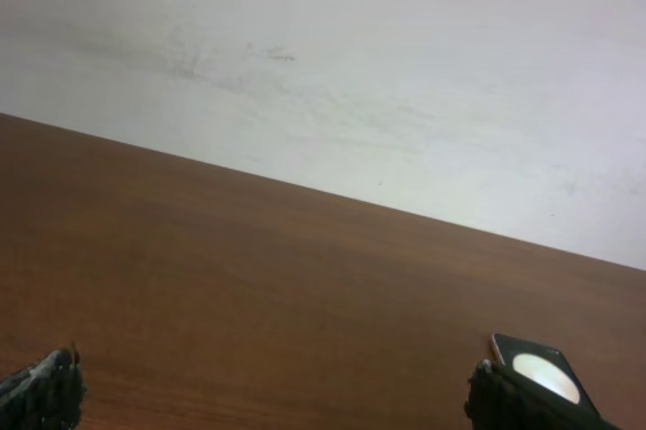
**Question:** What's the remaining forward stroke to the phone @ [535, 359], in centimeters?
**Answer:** Estimated 22.6 cm.

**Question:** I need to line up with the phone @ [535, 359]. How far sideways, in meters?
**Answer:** 0.236 m to the right, approximately.

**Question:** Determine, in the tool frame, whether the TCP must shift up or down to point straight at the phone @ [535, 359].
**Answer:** It's down in the gripper's frame.

